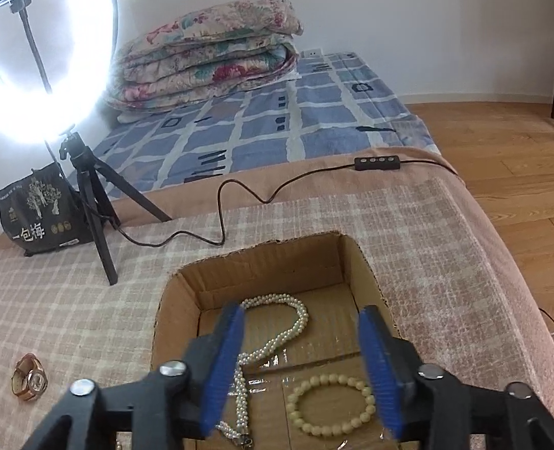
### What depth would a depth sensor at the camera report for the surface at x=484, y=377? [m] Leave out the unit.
0.185

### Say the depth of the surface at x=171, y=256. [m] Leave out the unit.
0.394

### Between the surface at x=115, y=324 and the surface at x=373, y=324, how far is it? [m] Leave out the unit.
0.322

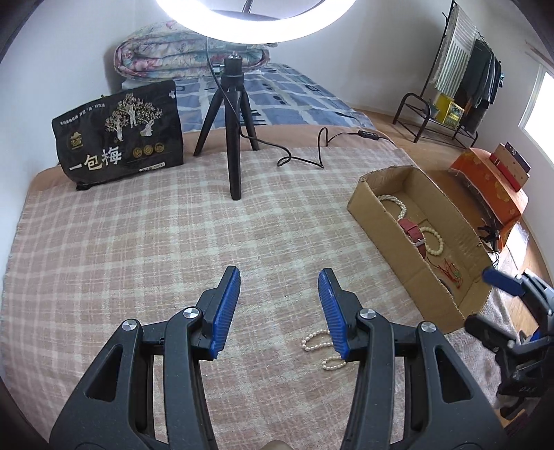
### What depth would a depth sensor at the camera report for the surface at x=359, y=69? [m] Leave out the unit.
1.368

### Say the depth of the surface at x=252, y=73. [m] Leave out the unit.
0.865

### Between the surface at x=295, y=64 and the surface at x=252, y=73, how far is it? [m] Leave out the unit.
0.623

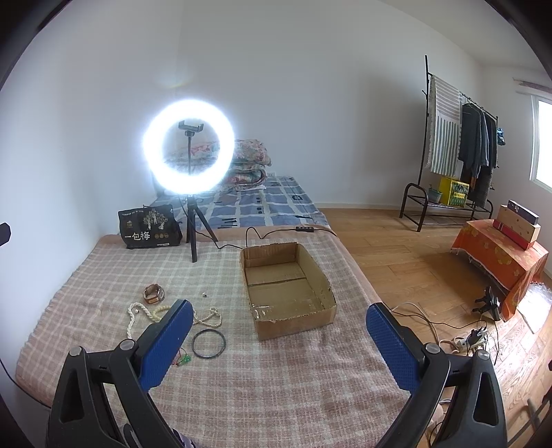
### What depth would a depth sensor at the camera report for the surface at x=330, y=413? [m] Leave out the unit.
0.244

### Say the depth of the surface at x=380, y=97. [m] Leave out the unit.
1.482

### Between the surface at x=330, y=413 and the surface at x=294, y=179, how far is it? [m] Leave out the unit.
1.639

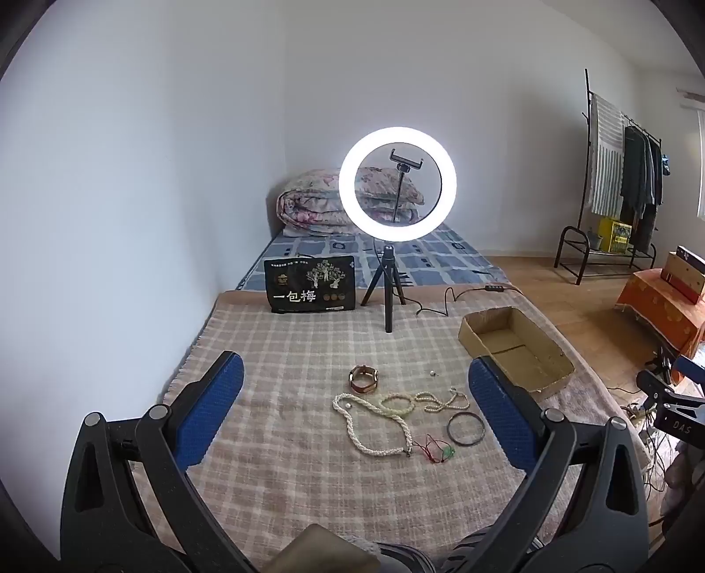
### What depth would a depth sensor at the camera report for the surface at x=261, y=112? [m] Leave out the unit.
1.048

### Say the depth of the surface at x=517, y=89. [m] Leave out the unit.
1.371

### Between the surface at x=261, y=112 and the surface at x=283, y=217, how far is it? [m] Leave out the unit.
0.542

